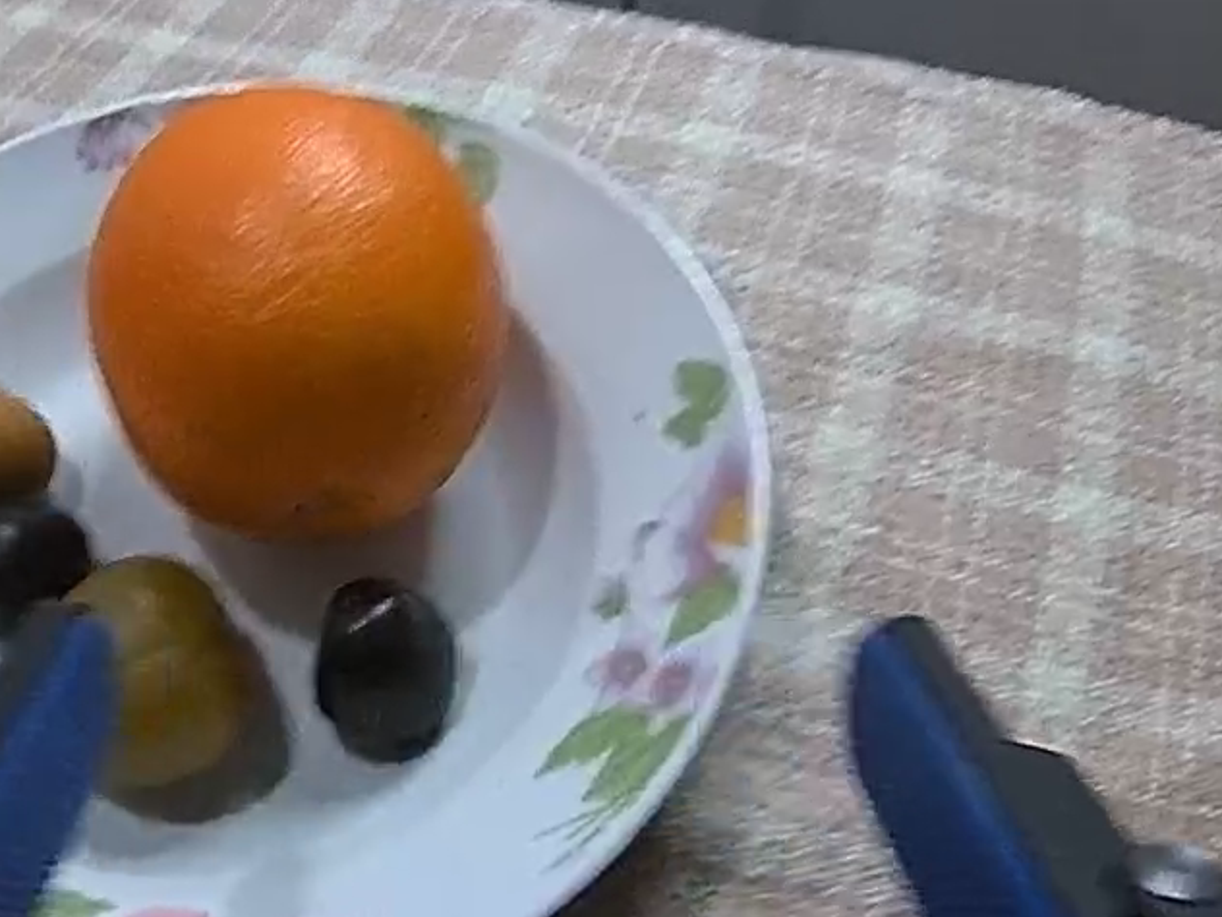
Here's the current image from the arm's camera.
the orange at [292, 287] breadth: 59 millimetres
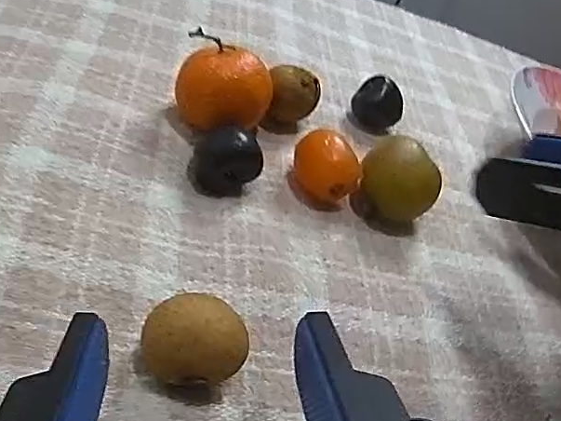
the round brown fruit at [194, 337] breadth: 27 millimetres
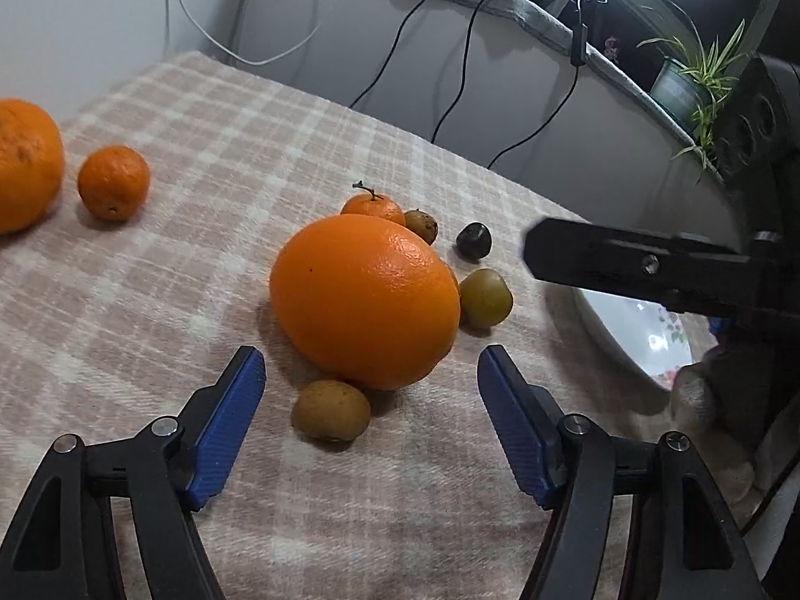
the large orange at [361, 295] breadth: 69 millimetres
